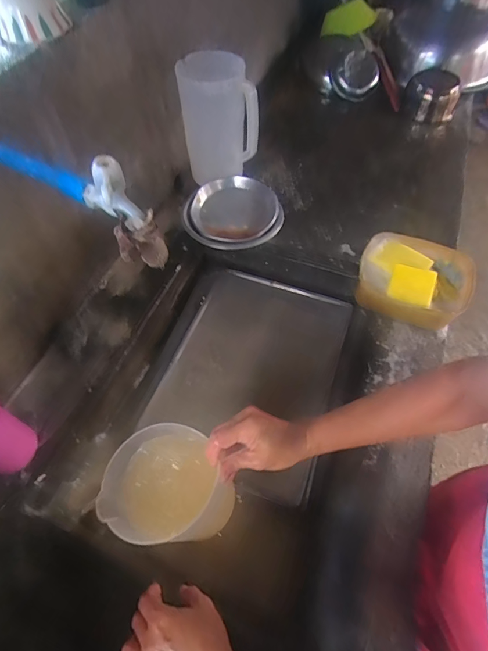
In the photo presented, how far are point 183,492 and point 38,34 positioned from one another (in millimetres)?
633

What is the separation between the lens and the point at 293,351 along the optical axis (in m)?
0.774

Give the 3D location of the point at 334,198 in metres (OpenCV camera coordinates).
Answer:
(0.235, -0.328, 0.911)

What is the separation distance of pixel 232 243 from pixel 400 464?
54.1cm

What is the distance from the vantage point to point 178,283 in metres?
0.796

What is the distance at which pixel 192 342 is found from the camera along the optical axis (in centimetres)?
75.4

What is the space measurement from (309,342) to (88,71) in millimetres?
639

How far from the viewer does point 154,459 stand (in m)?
0.423

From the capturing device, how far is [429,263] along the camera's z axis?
68.7 cm

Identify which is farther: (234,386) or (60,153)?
(234,386)

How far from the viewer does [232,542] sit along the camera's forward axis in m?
0.561

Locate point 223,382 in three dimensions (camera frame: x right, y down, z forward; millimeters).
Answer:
(-42, 115, 716)

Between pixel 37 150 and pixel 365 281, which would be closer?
pixel 37 150

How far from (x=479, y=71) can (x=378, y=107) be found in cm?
37.6

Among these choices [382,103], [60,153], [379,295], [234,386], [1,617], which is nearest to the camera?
[1,617]

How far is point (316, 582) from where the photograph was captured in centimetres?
49.7

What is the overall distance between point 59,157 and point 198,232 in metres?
0.314

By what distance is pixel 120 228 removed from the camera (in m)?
0.377

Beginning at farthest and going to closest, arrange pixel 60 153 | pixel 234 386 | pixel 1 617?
pixel 234 386
pixel 60 153
pixel 1 617

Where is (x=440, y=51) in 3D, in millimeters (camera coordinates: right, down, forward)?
(660, -922, 1186)

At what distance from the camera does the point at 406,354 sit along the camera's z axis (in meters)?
0.654

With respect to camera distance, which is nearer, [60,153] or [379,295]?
[60,153]

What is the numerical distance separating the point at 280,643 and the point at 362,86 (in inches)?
56.76
